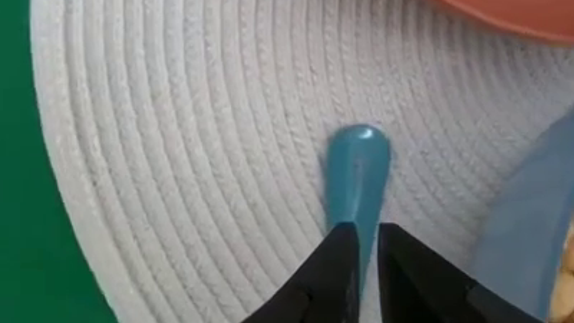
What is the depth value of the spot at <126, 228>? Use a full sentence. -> Relative to the camera, the spot at <126, 228> sits at a depth of 14.6 cm.
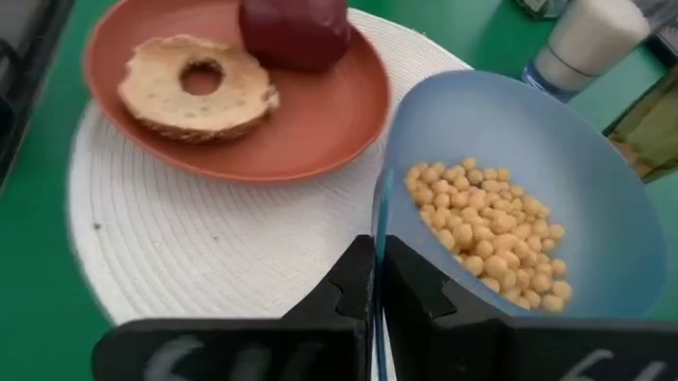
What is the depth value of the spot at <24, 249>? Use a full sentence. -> Relative to the camera, the spot at <24, 249> sits at a depth of 17.6 cm.
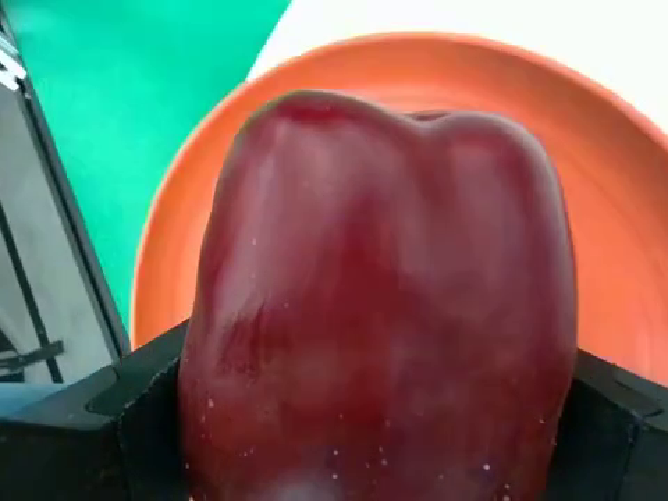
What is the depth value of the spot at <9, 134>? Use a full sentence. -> Relative to the camera, the spot at <9, 134> sits at a depth of 169.7 cm.
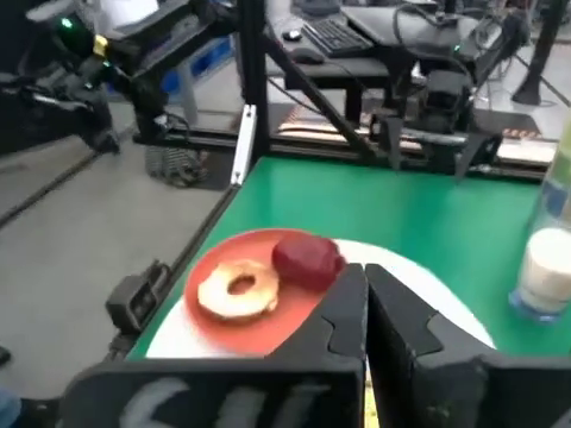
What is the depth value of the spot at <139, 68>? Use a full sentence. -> Relative to the camera, the spot at <139, 68> sits at a depth of 77.9 cm.
